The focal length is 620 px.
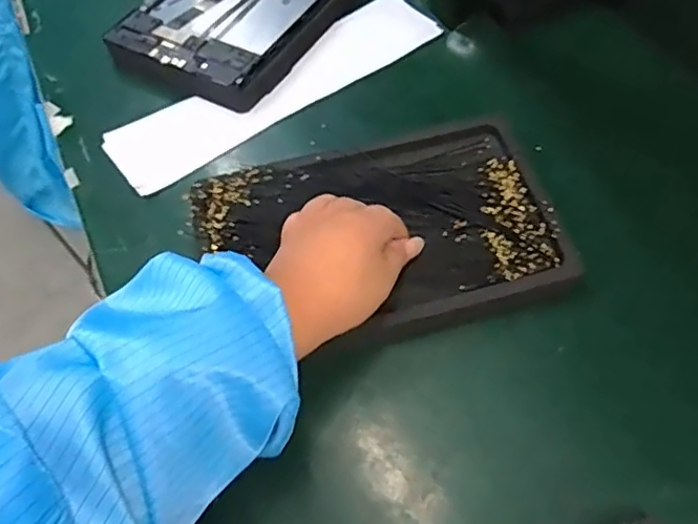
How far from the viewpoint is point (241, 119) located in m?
0.527

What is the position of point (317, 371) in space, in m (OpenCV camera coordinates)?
(-0.019, 0.068, 0.396)

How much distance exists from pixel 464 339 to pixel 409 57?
10.75 inches

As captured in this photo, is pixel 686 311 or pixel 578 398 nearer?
pixel 578 398

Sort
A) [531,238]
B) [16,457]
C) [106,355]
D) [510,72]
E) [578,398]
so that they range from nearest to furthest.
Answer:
1. [16,457]
2. [106,355]
3. [578,398]
4. [531,238]
5. [510,72]

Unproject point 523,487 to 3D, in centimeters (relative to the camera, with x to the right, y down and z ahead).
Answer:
(10.1, 12.9, 35.5)

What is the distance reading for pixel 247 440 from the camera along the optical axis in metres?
0.308

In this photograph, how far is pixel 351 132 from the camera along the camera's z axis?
49.2 centimetres

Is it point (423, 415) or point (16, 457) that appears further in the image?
point (423, 415)

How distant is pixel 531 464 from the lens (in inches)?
14.26

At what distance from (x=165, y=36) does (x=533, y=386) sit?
428 mm

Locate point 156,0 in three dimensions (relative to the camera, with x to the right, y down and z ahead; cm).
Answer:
(-18.0, -24.6, 58.3)

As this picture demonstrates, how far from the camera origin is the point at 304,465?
0.374 meters

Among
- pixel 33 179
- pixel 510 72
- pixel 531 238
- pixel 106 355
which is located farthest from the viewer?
pixel 33 179

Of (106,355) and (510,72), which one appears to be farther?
(510,72)

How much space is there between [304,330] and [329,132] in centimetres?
20.6

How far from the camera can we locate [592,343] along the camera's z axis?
1.306 ft

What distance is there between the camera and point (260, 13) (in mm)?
563

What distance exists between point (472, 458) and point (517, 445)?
28mm

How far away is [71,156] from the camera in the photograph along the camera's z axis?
520mm

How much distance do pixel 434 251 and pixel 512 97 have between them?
0.656 feet

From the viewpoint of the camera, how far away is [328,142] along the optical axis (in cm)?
48.7

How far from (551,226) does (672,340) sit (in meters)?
0.110
